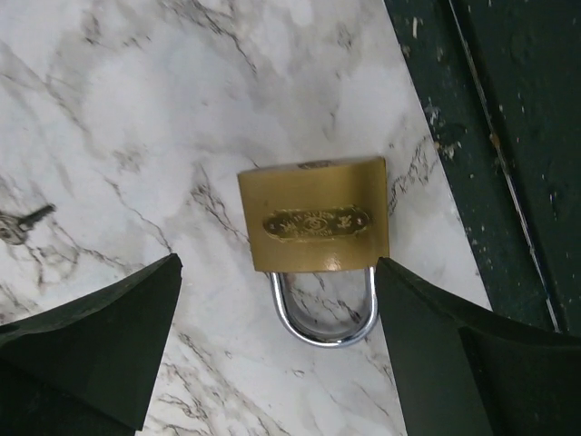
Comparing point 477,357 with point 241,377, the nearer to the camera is point 477,357.
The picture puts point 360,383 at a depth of 20.9 cm.
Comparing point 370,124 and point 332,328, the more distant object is point 332,328.
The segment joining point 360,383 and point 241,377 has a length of 7.3 cm.
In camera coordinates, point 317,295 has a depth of 19.3 cm.
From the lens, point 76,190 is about 19.5 cm away.
